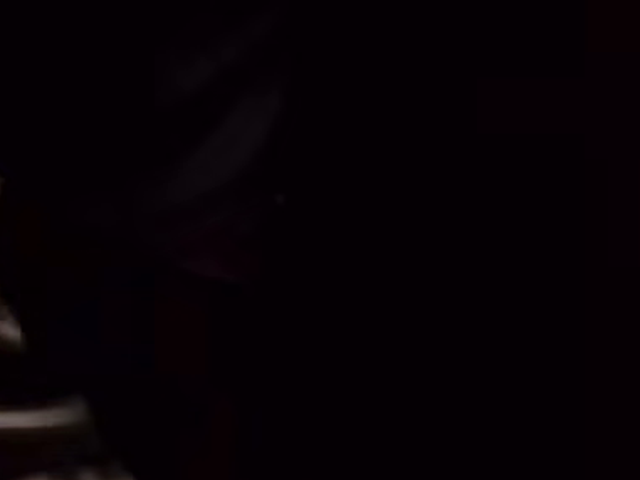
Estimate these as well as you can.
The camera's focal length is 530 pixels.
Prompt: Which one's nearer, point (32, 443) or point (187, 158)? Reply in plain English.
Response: Between point (32, 443) and point (187, 158), the one more in the foreground is point (187, 158).

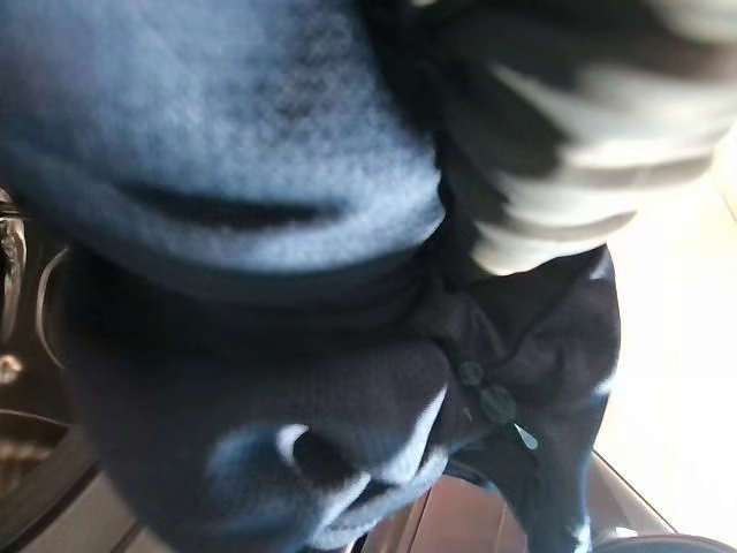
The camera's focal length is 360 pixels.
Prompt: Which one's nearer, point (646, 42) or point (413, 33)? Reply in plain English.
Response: Between point (646, 42) and point (413, 33), the one more in the foreground is point (646, 42).

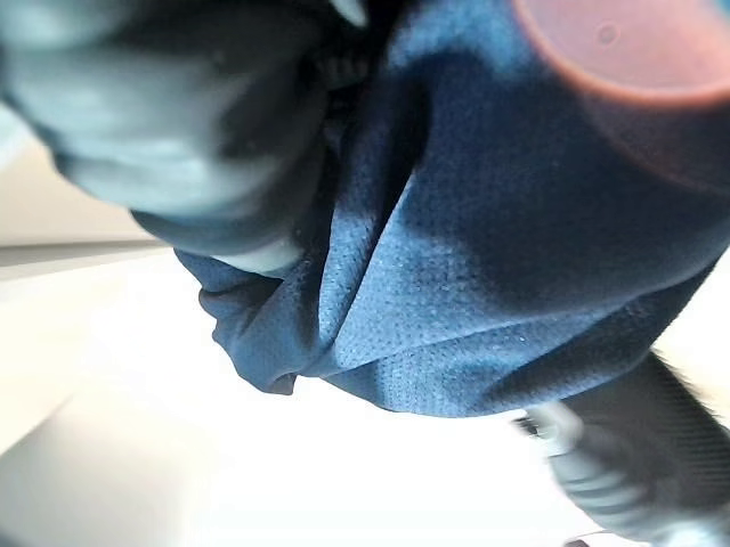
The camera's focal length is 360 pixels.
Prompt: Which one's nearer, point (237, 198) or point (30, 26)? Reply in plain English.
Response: Between point (237, 198) and point (30, 26), the one more in the foreground is point (30, 26).

